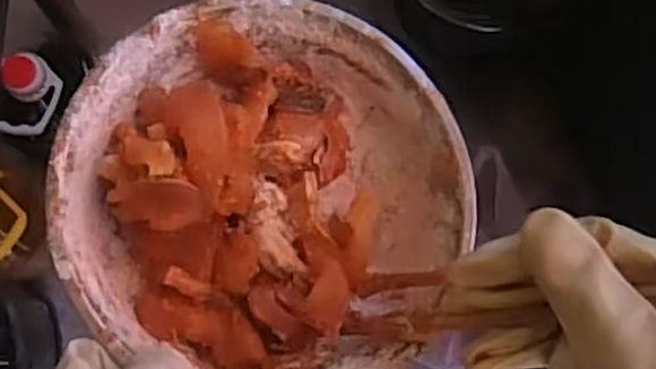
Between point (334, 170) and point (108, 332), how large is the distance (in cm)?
14.0

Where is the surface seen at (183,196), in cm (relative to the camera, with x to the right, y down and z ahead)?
(-6.5, 0.5, 37.0)

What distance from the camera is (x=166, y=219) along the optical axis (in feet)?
1.218

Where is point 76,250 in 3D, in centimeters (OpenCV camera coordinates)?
(-11.8, 3.1, 38.2)

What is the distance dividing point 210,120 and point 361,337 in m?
0.131

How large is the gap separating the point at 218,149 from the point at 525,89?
810 millimetres

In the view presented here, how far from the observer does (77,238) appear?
0.386 meters

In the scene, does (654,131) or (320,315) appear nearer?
(320,315)

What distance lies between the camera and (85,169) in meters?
0.398

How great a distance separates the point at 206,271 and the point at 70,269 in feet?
0.208

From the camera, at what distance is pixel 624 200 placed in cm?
107.1

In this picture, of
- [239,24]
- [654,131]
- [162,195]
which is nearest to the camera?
[162,195]

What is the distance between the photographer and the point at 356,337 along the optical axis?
1.364ft

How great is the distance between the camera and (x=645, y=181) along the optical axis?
3.460 feet

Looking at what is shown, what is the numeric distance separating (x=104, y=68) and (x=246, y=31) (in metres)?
0.077

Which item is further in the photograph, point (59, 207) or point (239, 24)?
point (239, 24)

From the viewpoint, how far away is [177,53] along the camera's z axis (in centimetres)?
42.2

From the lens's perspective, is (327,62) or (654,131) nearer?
(327,62)

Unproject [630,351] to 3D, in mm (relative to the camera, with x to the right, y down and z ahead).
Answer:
(110, 61, 311)

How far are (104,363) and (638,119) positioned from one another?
2.790 ft

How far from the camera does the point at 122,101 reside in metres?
0.414

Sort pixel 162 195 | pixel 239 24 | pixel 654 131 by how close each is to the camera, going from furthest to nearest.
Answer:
pixel 654 131, pixel 239 24, pixel 162 195

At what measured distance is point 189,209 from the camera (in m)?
0.370
